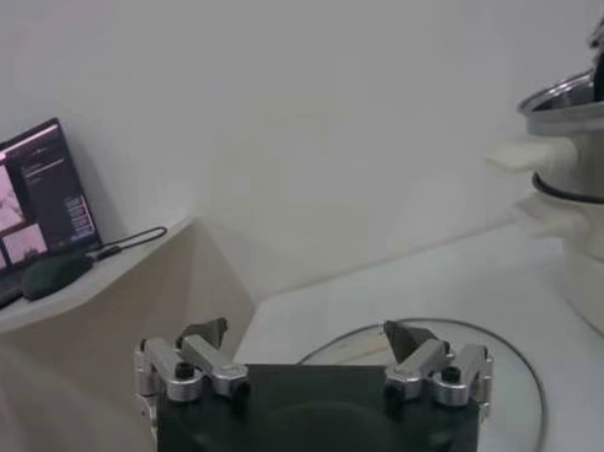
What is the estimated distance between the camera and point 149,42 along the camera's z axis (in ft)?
2.238

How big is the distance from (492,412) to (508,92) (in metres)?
0.487

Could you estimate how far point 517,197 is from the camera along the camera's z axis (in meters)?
0.671

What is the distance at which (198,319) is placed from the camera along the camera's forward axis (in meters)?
0.825

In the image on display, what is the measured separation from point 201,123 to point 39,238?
39.5 centimetres

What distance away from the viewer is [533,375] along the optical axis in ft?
1.207

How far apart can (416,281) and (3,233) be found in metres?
0.789

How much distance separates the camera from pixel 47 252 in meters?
0.769

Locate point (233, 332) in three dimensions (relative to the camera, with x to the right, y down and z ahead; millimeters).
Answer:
(-141, 216, 818)

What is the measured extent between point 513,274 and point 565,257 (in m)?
0.145

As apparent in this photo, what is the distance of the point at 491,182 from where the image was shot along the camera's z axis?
0.670 metres

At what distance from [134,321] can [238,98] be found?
1.684 ft

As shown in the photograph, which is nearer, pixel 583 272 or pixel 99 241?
pixel 583 272

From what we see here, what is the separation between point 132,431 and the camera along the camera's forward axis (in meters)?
0.941

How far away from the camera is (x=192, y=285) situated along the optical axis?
805mm

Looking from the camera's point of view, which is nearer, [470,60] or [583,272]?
[583,272]

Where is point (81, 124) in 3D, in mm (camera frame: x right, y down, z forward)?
(-412, -189, 741)

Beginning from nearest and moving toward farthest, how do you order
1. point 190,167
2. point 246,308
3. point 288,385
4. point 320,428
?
point 320,428 → point 288,385 → point 190,167 → point 246,308

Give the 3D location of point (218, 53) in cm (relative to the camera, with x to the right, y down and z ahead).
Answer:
(-14.0, -28.9, 67.2)

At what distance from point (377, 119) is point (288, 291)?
0.350 meters

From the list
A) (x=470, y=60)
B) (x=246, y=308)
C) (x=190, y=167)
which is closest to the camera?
(x=470, y=60)

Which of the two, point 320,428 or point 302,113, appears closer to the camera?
point 320,428

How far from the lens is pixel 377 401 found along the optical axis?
0.146 meters
